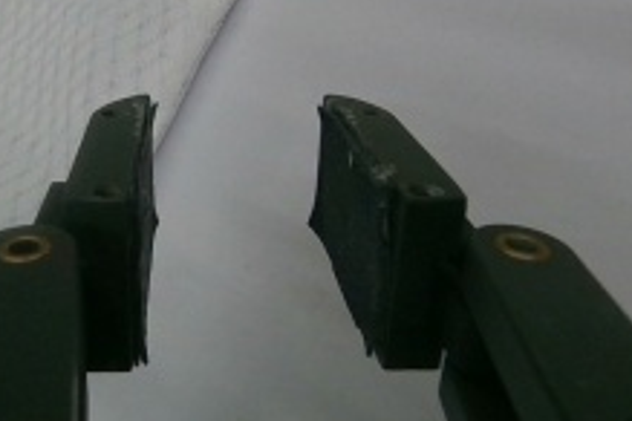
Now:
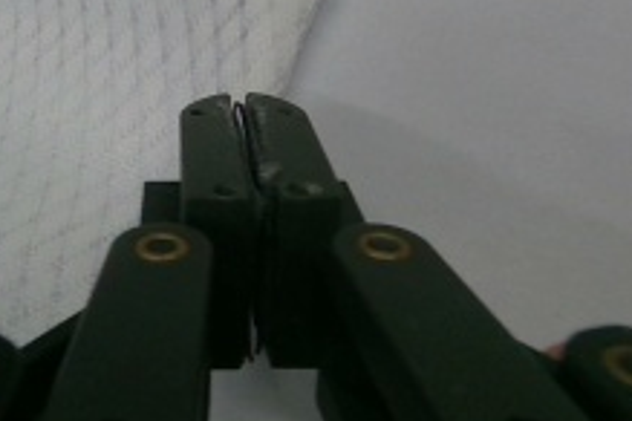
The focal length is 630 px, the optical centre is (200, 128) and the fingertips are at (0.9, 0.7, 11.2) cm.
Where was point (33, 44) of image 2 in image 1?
[17, 55]
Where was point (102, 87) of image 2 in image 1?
[64, 85]
